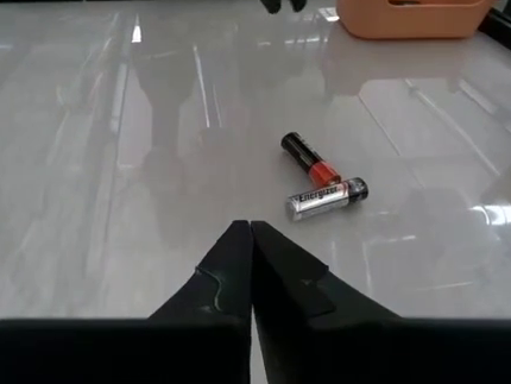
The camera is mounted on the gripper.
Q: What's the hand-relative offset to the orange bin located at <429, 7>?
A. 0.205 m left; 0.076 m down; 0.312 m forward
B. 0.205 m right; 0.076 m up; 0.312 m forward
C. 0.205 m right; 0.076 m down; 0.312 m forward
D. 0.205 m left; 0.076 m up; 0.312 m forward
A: B. 0.205 m right; 0.076 m up; 0.312 m forward
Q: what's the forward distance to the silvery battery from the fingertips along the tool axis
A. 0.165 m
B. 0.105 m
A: B. 0.105 m
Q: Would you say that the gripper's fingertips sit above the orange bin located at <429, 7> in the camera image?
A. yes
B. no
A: B. no
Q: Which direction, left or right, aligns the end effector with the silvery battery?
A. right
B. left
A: A. right
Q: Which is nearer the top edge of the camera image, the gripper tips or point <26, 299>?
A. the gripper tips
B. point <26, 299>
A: A. the gripper tips
